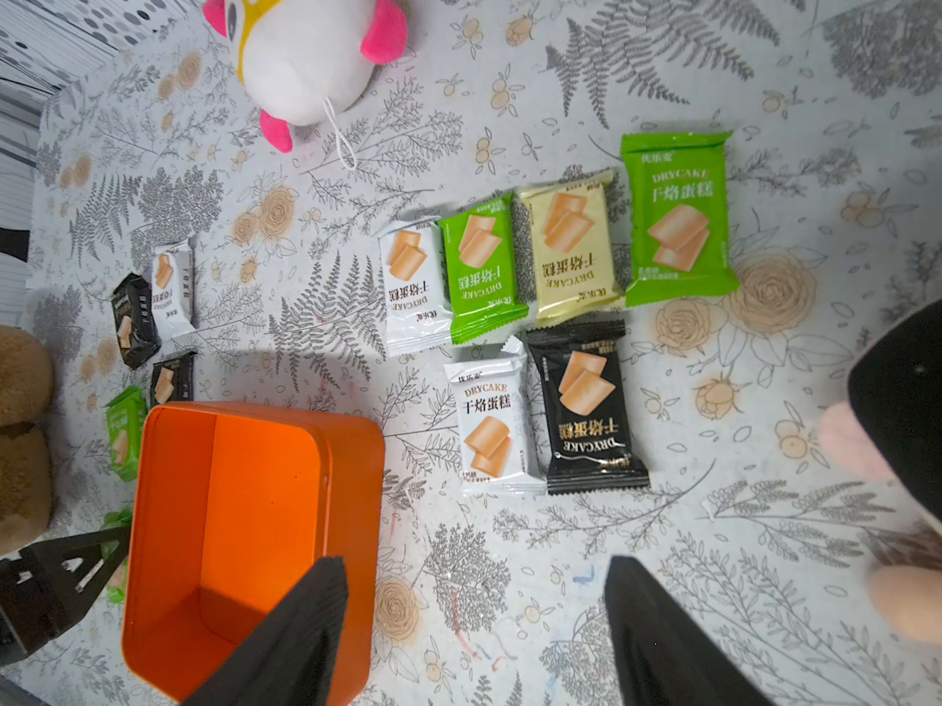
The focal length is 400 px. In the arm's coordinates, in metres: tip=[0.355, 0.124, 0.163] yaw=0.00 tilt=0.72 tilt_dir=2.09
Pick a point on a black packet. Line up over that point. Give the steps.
Black packet: at (596, 462)
Going straight down, the gripper lands at: (575, 487)
Gap right in the image: about 0.012 m
Gap up in the image: about 0.014 m
Image right, in the arm's axes = (cos(yaw), sin(yaw)) = (cos(0.00), sin(0.00)) = (1.000, 0.000)
Image up, in the arm's axes = (-sin(yaw), cos(yaw)) = (0.000, 1.000)
Move = gap right * image right + gap up * image up = 0.012 * (1.000, 0.000) + 0.014 * (0.000, 1.000) = (0.012, 0.014) m
Goal = tip + move = (0.355, 0.124) + (0.012, 0.014) = (0.367, 0.138) m
Length of the move = sqrt(0.012^2 + 0.014^2) = 0.018 m
Lined up to begin with (within 0.02 m)? 0.018 < 0.02, so yes
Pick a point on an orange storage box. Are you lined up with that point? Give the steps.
Orange storage box: at (259, 491)
Going straight down, the gripper lands at: (575, 487)
Gap right in the image: about -0.258 m
Gap up in the image: about -0.024 m
Image right, in the arm's axes = (cos(yaw), sin(yaw)) = (cos(0.00), sin(0.00)) = (1.000, 0.000)
Image up, in the arm's axes = (-sin(yaw), cos(yaw)) = (0.000, 1.000)
Move = gap right * image right + gap up * image up = -0.258 * (1.000, 0.000) + (-0.024) * (0.000, 1.000) = (-0.258, -0.024) m
Goal = tip + move = (0.355, 0.124) + (-0.258, -0.024) = (0.097, 0.100) m
Length of the move = sqrt((-0.258)^2 + (-0.024)^2) = 0.259 m
Lined up (within 0.02 m)? 0.259 >= 0.02, so no
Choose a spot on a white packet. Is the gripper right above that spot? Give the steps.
White packet: at (420, 315)
Going straight down, the gripper lands at: (575, 487)
Gap right in the image: about -0.099 m
Gap up in the image: about 0.097 m
Image right, in the arm's axes = (cos(yaw), sin(yaw)) = (cos(0.00), sin(0.00)) = (1.000, 0.000)
Image up, in the arm's axes = (-sin(yaw), cos(yaw)) = (0.000, 1.000)
Move = gap right * image right + gap up * image up = -0.099 * (1.000, 0.000) + 0.097 * (0.000, 1.000) = (-0.099, 0.097) m
Goal = tip + move = (0.355, 0.124) + (-0.099, 0.097) = (0.256, 0.221) m
Length of the move = sqrt((-0.099)^2 + 0.097^2) = 0.139 m
Lined up (within 0.02 m)? 0.139 >= 0.02, so no
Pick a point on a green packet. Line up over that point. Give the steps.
Green packet: at (675, 163)
Going straight down, the gripper lands at: (575, 487)
Gap right in the image: about 0.057 m
Gap up in the image: about 0.158 m
Image right, in the arm's axes = (cos(yaw), sin(yaw)) = (cos(0.00), sin(0.00)) = (1.000, 0.000)
Image up, in the arm's axes = (-sin(yaw), cos(yaw)) = (0.000, 1.000)
Move = gap right * image right + gap up * image up = 0.057 * (1.000, 0.000) + 0.158 * (0.000, 1.000) = (0.057, 0.158) m
Goal = tip + move = (0.355, 0.124) + (0.057, 0.158) = (0.412, 0.282) m
Length of the move = sqrt(0.057^2 + 0.158^2) = 0.168 m
Lined up to begin with (within 0.02 m)? 0.168 >= 0.02, so no
